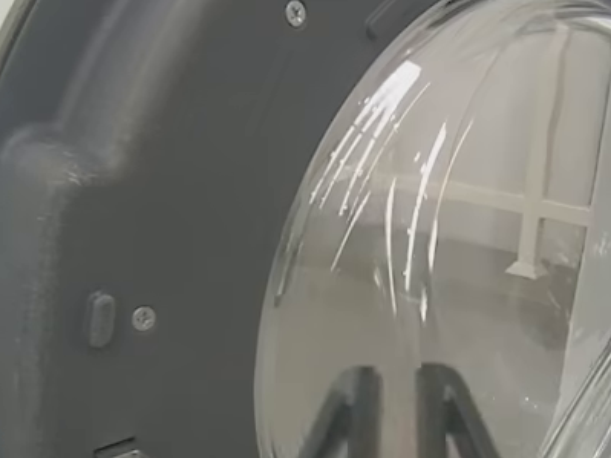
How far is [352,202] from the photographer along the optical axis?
246 mm

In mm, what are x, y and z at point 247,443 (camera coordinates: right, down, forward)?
(-19, 75, 258)

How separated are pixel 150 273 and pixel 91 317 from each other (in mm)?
21

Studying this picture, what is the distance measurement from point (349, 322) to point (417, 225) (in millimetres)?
39

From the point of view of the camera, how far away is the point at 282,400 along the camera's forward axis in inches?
10.07

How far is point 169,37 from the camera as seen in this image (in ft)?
0.691

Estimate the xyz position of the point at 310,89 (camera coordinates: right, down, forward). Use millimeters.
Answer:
(2, -43, 239)

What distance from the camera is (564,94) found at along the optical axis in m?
0.260

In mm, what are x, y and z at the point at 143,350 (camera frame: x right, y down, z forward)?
(-47, 36, 225)

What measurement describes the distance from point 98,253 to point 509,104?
0.142 meters

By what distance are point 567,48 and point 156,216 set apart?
0.508 feet

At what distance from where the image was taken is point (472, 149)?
0.248m

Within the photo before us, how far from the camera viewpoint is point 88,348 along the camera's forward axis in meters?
0.215

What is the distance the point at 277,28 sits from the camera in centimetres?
22.7

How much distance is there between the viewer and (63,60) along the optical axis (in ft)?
0.692

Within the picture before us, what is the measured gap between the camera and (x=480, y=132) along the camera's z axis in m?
0.249
